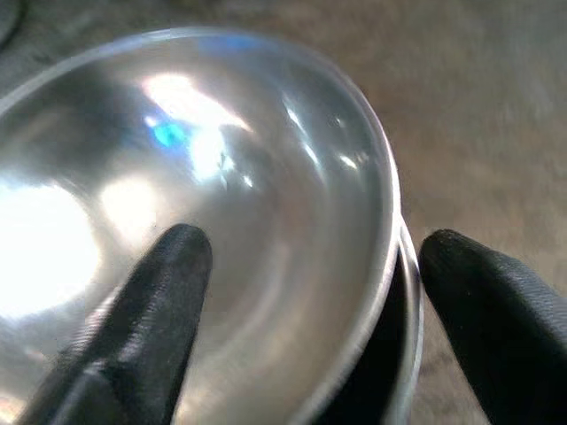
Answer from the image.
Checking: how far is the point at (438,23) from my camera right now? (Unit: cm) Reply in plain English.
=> The point at (438,23) appears at a camera distance of 21.8 cm.
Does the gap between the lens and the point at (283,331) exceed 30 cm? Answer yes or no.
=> no
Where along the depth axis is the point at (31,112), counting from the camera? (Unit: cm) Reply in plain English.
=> The range from the camera to the point at (31,112) is 14.3 cm.
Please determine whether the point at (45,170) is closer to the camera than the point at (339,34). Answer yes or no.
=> yes
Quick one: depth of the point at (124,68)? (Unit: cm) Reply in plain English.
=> The point at (124,68) has a depth from the camera of 14.8 cm.
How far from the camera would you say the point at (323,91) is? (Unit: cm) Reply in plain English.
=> The photo places the point at (323,91) at a depth of 13.3 cm.
